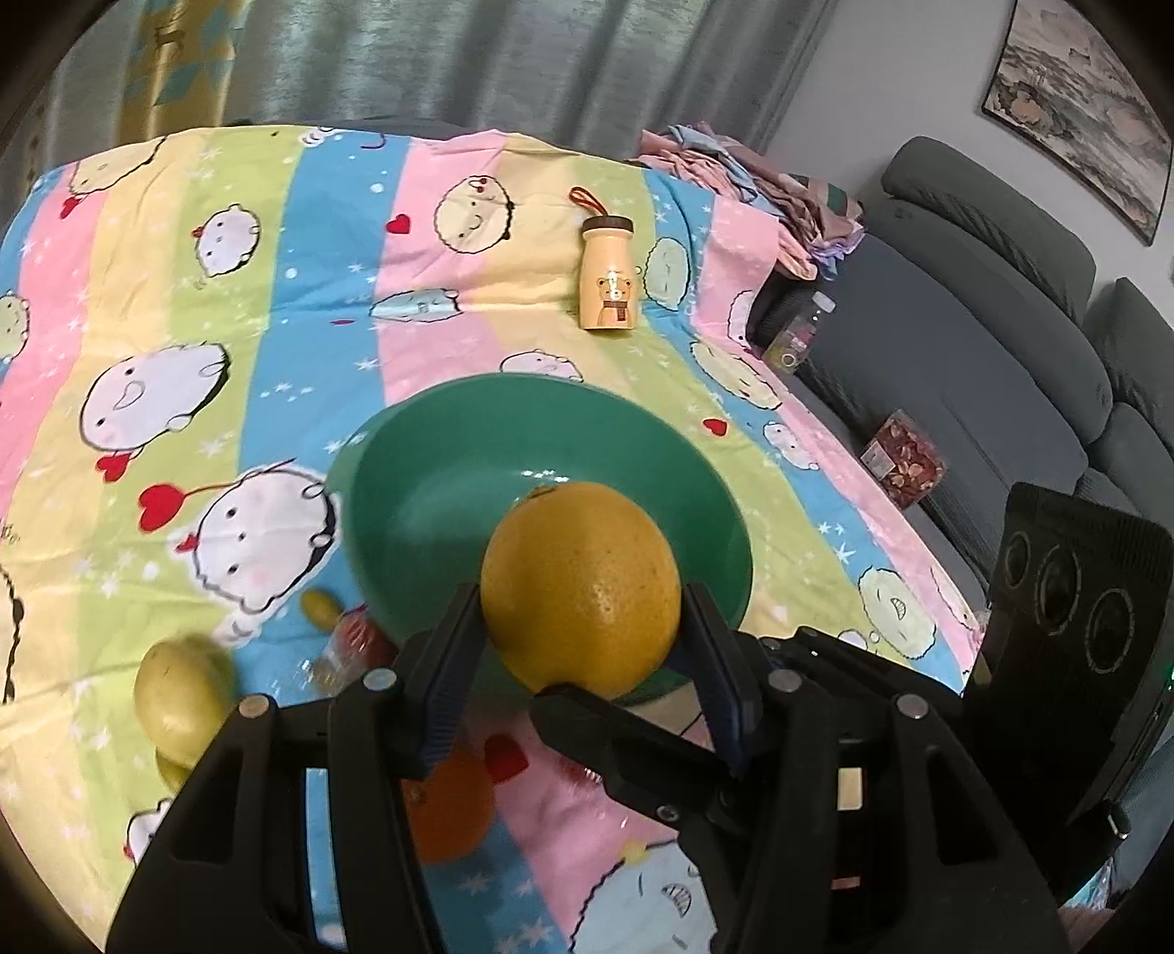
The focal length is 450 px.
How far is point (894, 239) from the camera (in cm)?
68.9
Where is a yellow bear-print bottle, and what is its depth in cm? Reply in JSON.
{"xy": [609, 299], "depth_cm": 48.2}
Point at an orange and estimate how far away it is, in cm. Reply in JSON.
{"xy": [450, 806], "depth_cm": 13.2}
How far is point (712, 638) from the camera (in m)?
0.093
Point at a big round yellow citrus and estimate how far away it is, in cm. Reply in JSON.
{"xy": [580, 581], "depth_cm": 9.4}
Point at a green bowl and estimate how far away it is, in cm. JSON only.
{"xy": [438, 468], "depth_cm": 26.9}
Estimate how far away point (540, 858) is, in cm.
15.2
